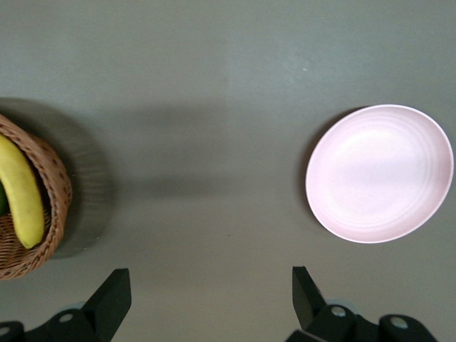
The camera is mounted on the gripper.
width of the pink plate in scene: 200 millimeters.
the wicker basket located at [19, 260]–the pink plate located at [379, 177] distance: 524 millimeters.
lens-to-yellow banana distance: 352 millimeters.
